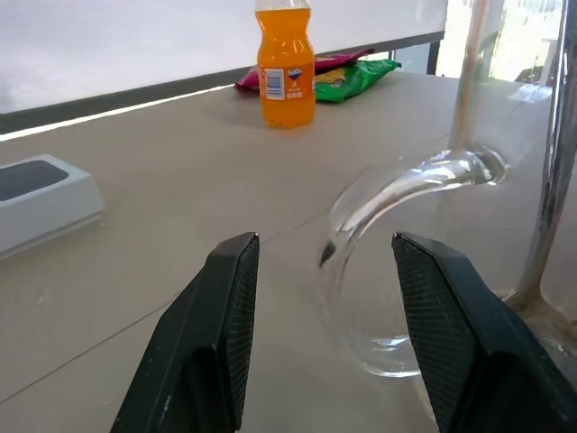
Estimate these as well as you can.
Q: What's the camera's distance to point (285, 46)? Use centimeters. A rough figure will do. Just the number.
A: 38
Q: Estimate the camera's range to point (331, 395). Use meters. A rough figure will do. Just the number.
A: 0.12
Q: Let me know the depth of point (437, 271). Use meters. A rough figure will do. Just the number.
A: 0.07
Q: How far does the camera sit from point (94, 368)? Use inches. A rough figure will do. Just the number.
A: 6
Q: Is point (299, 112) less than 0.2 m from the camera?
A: nope
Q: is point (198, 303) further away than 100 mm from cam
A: nope
